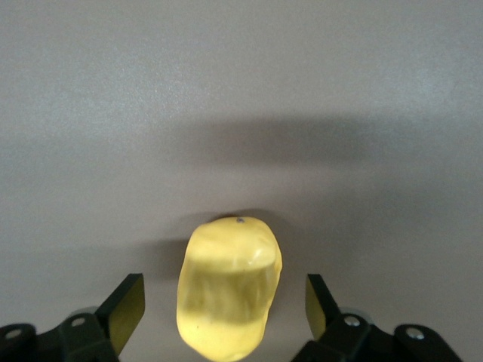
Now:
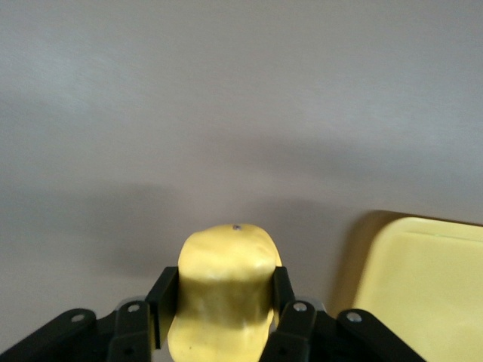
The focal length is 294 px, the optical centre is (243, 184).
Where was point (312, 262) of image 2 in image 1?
out of view
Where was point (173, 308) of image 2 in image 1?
on the gripper
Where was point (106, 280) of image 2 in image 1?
[469, 323]
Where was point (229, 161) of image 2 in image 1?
out of view
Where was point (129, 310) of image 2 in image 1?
on the gripper
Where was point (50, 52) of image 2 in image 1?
[417, 18]
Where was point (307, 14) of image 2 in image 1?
out of view
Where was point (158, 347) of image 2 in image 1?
on the gripper
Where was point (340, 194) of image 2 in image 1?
out of view
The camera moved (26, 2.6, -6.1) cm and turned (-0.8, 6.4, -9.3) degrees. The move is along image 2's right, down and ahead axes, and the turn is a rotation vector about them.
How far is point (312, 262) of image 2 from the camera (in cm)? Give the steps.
Same point in image 1: out of view, so can't triangulate
Depth by eye ≈ 31.0 cm
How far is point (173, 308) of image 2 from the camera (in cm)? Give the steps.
Same point in image 1: it moves with the camera, so can't triangulate
Depth by eye ≈ 14.5 cm
